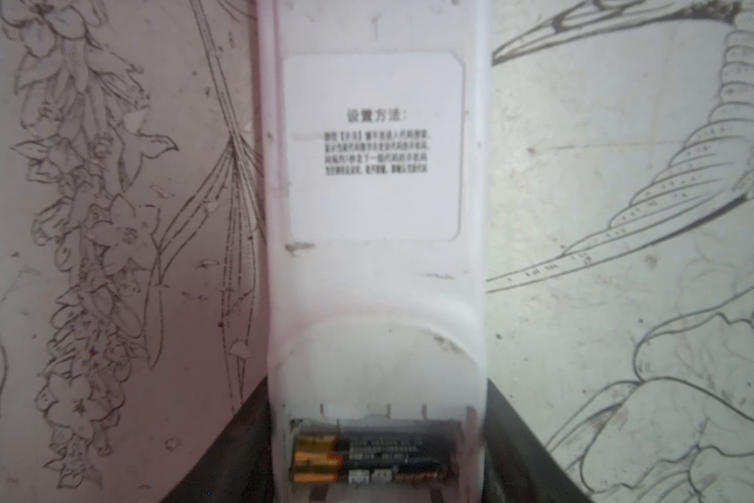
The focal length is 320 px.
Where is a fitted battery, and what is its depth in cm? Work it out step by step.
Pixel: (351, 457)
Edges: (293, 458), (452, 458)
Size in pixels = 452 - 293 = 159 px
Actual size ≈ 4.1 cm
Depth = focal length · actual size / size in pixels = 320 · 4.1 / 159 = 8.3 cm
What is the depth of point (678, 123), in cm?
9.0
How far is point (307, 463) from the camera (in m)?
0.081
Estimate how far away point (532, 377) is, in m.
0.097
